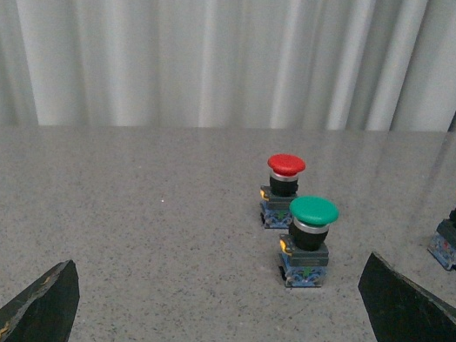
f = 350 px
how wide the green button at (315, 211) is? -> That'd be about 3.6 cm.
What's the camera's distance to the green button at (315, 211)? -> Looks like 27.5 cm.
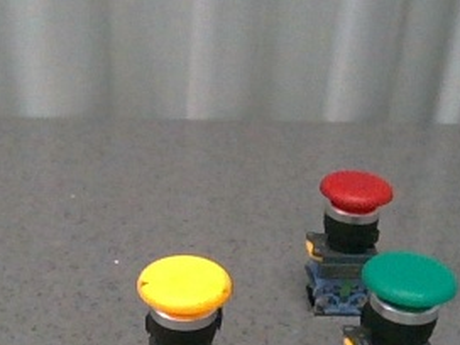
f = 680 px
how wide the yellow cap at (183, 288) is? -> That'd be about 3.8 cm.
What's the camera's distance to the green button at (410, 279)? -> Looks like 28.0 cm.
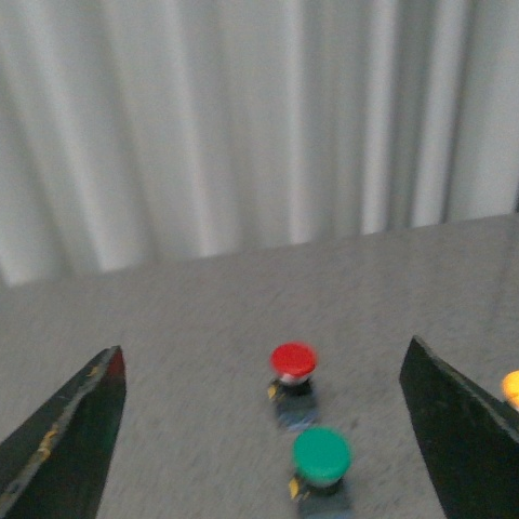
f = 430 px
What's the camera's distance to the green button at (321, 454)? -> Looks like 27.8 cm.
